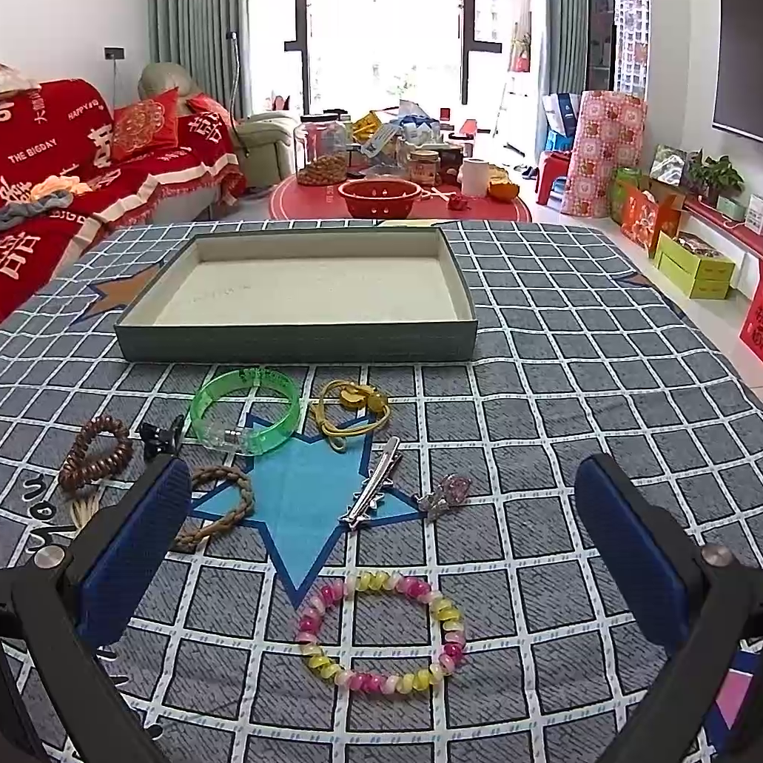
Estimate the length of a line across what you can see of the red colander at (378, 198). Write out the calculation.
True span ≈ 15.2 cm
Opposite edges: (344, 198), (417, 198)
Span in pixels = 417 - 344 = 73 px
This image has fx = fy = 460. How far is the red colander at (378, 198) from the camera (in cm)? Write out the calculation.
Distance from the camera = focal length · true span / span in pixels = 460 · 15.2 / 73 = 95.8 cm
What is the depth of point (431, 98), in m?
4.363
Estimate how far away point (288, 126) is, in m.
2.589
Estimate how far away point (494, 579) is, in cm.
19.0
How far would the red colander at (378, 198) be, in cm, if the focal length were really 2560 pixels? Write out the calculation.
Distance from the camera = focal length · true span / span in pixels = 2560 · 15.2 / 73 = 533.0 cm
